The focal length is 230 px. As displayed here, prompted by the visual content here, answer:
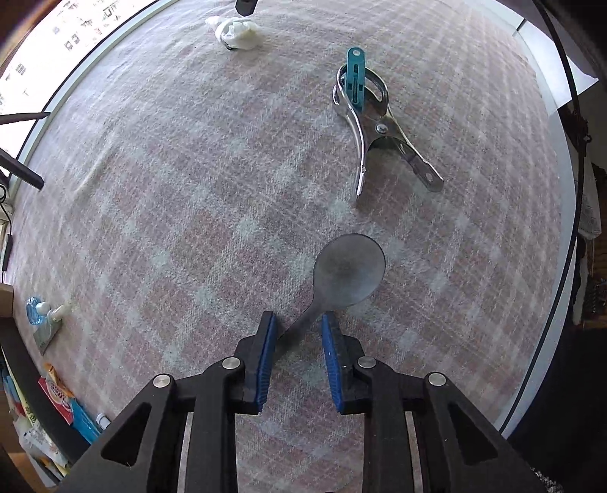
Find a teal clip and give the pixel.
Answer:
[354, 76]

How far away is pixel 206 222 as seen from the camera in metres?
0.122

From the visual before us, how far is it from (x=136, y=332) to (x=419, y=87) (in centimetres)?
28.5

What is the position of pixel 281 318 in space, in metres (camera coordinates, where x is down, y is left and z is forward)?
(0.034, 0.010, 0.123)

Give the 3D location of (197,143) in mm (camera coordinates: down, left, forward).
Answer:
(-72, 66, 127)

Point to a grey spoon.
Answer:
(347, 265)

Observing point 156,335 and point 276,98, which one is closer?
point 156,335

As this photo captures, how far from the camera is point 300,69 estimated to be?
0.472 ft

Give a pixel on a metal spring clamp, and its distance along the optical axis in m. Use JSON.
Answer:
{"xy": [374, 125], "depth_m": 0.134}

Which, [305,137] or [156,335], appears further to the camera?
[305,137]

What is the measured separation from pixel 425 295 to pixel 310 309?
0.228 feet

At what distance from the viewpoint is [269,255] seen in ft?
0.418

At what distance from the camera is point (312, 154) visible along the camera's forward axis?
13.4 centimetres

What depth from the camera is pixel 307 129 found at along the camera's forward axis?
0.449 feet

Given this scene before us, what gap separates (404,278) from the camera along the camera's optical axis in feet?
0.415

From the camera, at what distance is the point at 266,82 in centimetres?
14.1

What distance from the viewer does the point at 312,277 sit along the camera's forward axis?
0.417ft

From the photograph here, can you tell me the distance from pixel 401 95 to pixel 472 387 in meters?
0.227

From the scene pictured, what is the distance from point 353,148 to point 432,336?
0.126 m
